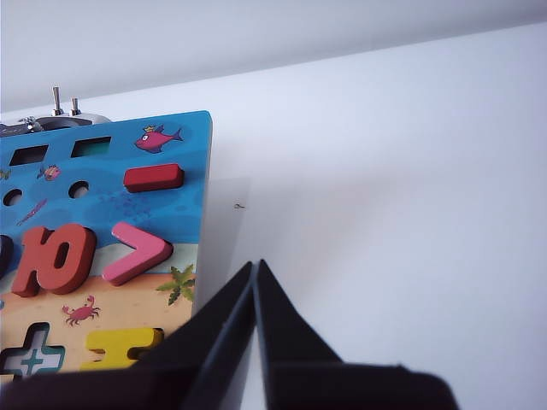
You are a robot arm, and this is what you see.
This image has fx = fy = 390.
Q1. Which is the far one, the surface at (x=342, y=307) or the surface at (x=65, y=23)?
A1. The surface at (x=65, y=23)

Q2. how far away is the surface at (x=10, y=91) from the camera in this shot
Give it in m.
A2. 0.560 m

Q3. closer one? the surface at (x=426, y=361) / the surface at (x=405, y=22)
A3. The surface at (x=426, y=361)

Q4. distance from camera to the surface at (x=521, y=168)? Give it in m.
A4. 0.277 m

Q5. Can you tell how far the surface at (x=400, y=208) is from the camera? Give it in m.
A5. 0.263 m

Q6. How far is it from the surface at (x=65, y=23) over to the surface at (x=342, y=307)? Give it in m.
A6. 0.508 m

